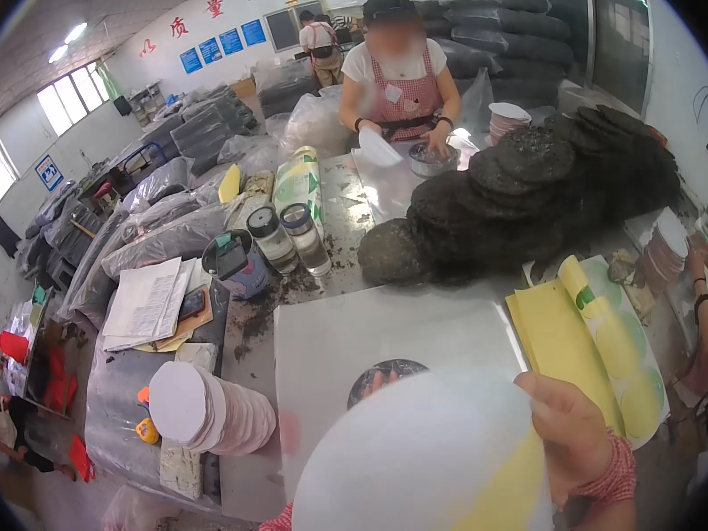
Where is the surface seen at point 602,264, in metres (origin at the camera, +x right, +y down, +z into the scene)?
(0.649, -0.004, 0.481)

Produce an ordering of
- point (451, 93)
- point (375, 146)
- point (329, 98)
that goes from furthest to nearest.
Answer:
point (329, 98)
point (451, 93)
point (375, 146)

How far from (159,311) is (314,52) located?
3.180 meters

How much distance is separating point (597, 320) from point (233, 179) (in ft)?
3.740

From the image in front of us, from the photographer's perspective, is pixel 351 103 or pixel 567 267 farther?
pixel 351 103

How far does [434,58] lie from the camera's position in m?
0.781

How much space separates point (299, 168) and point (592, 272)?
3.329 feet

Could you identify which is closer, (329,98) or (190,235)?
(190,235)

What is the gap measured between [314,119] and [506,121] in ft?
4.386

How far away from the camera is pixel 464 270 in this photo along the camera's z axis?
0.556 meters

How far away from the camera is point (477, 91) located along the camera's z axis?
4.682 ft

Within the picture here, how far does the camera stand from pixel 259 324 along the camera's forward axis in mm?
633

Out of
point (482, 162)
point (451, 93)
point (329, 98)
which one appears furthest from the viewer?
point (329, 98)

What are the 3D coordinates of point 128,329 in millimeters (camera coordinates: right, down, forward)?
(-751, 213, 656)

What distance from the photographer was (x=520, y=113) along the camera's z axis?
0.695m

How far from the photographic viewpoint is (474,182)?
1.813 feet

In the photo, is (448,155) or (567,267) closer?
(567,267)

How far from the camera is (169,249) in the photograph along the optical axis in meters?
0.814

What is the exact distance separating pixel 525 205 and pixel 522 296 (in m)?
0.194

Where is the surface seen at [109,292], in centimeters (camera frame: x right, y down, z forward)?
(-107.7, 11.5, 82.6)

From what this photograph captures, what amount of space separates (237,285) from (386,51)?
933mm

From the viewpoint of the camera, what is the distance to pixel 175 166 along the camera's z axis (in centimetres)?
187.6

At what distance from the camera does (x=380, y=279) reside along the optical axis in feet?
2.002
